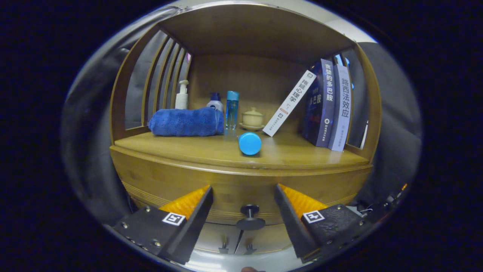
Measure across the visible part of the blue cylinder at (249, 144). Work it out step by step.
True size ≈ 3.0 cm
Endpoints: (239, 144), (261, 144)
Size in the image = 261 - 239 = 22 px
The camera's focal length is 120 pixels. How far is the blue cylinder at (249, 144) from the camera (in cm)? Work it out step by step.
Distance from the camera = focal length × true size / size in the image = 120 × 3.0 / 22 = 16.4 cm
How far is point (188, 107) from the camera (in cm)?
45.1
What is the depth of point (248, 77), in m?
0.434
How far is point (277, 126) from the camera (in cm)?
31.6
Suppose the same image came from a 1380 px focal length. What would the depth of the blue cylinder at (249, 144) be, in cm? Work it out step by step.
Distance from the camera = focal length × true size / size in the image = 1380 × 3.0 / 22 = 188.2 cm
